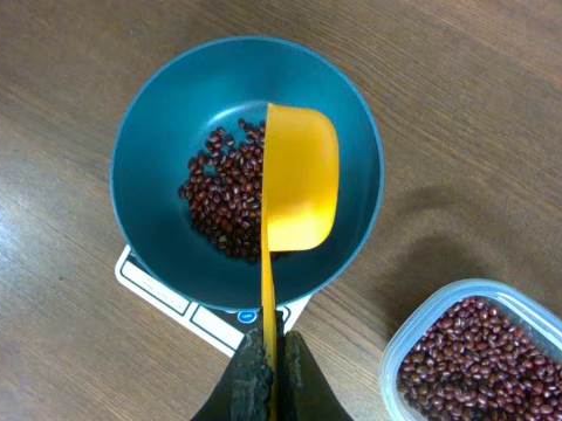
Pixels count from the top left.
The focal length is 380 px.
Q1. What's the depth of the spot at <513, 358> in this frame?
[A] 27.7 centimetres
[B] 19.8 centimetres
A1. [A] 27.7 centimetres

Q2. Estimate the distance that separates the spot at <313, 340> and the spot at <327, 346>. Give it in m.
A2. 0.013 metres.

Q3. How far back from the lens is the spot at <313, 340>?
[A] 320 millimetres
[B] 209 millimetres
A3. [A] 320 millimetres

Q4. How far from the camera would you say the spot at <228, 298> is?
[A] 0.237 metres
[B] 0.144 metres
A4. [A] 0.237 metres

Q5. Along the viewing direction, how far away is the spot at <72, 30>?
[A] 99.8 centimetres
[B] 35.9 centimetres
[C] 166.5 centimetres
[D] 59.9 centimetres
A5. [B] 35.9 centimetres

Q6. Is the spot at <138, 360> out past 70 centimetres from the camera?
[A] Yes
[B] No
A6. [B] No

